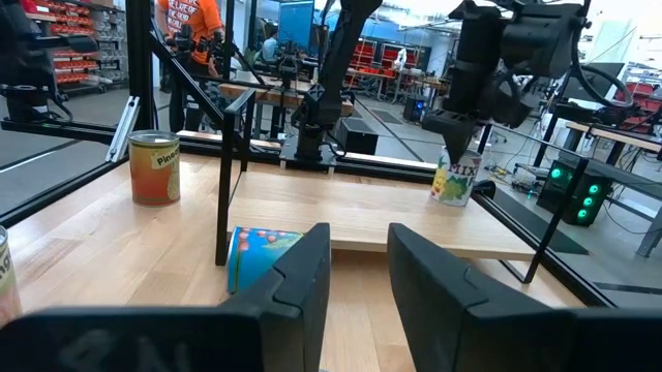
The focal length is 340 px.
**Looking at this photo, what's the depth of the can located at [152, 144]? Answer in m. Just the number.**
0.457

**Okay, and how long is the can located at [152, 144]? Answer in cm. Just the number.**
11.0

